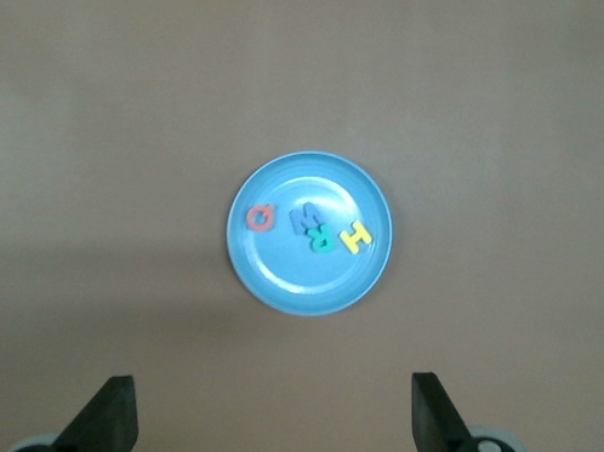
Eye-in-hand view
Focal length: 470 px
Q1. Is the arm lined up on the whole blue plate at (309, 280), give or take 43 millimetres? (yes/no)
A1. No.

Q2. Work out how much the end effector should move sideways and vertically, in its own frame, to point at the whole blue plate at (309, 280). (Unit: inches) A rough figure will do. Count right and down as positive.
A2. 1, 3

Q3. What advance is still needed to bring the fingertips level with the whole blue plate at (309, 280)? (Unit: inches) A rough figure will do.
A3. 16

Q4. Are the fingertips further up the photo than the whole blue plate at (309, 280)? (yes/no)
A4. No.

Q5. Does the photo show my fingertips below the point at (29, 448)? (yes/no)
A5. No.

